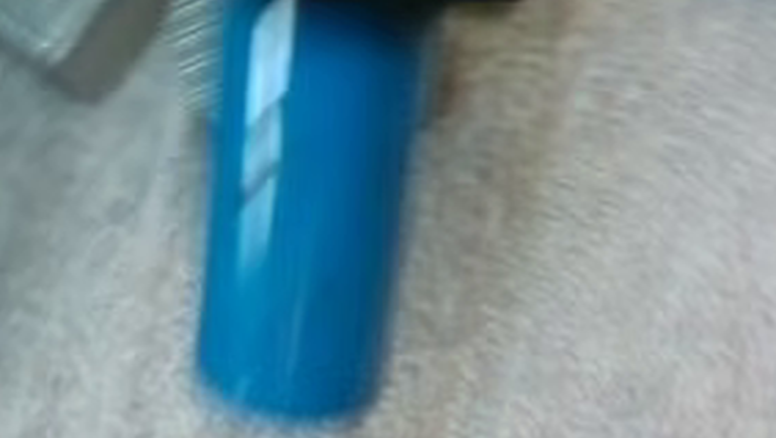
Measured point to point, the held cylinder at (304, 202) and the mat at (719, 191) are 19.8 cm apart.
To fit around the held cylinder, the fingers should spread 1.6 cm.
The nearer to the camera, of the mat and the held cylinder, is the held cylinder.
